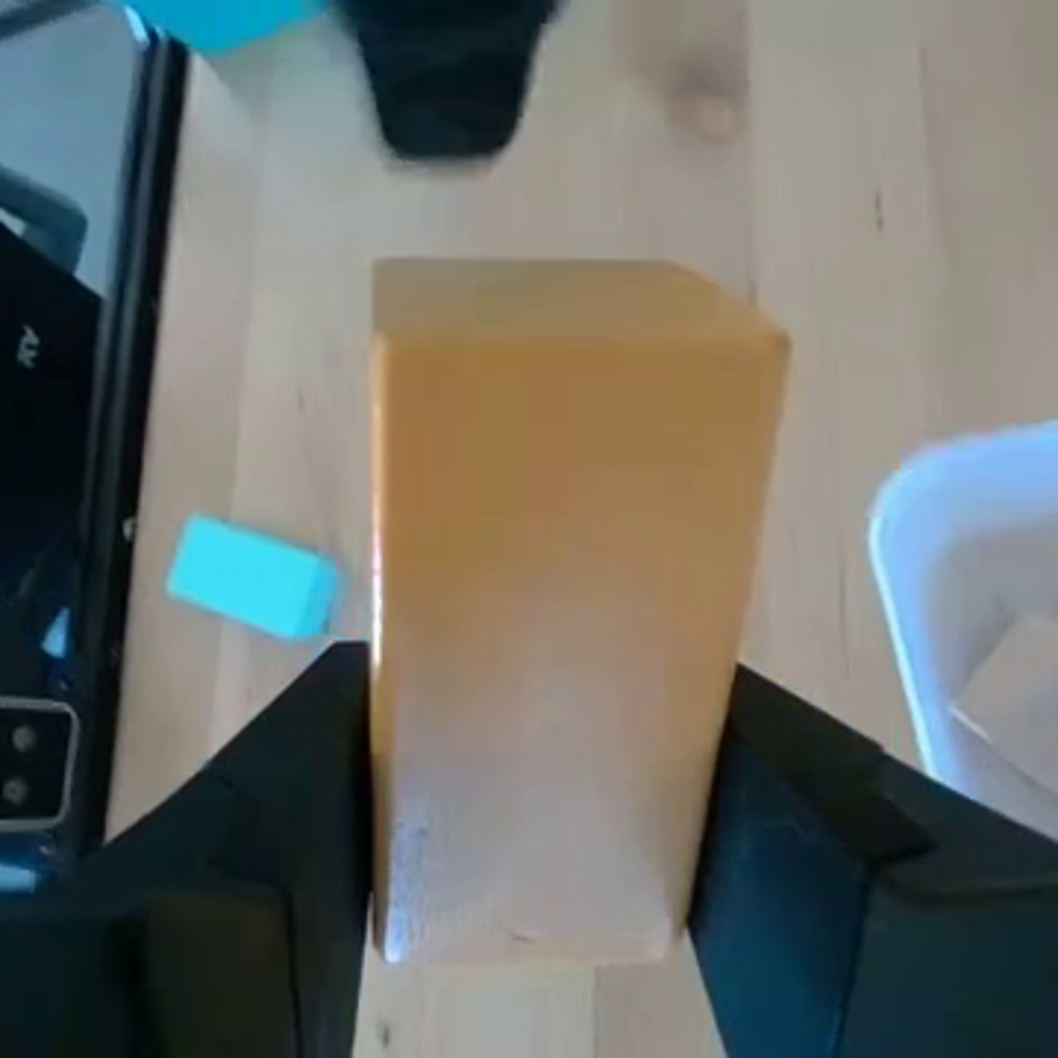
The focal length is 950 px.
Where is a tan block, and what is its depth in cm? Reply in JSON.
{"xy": [577, 380], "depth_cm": 5.8}
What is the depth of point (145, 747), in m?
0.357
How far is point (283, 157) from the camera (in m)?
0.389
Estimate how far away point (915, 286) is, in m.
0.261
